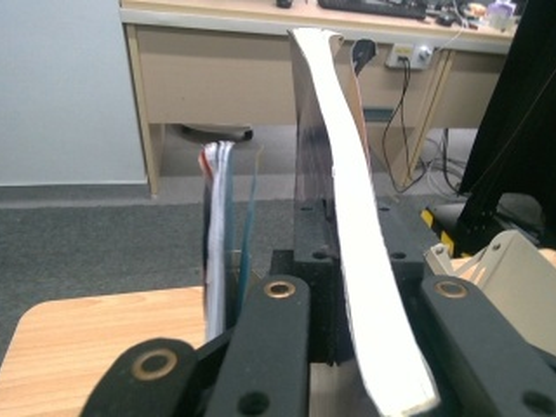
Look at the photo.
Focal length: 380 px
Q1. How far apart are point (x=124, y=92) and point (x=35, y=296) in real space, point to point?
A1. 0.73m

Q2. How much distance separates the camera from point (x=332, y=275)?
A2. 0.08m

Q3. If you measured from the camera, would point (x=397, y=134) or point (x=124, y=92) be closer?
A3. point (x=124, y=92)

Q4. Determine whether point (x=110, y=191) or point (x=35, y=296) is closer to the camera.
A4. point (x=35, y=296)

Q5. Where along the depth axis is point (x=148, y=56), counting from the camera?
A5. 1.29m

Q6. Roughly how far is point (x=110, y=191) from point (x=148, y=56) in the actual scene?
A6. 0.60m

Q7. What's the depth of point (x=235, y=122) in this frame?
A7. 1.51m

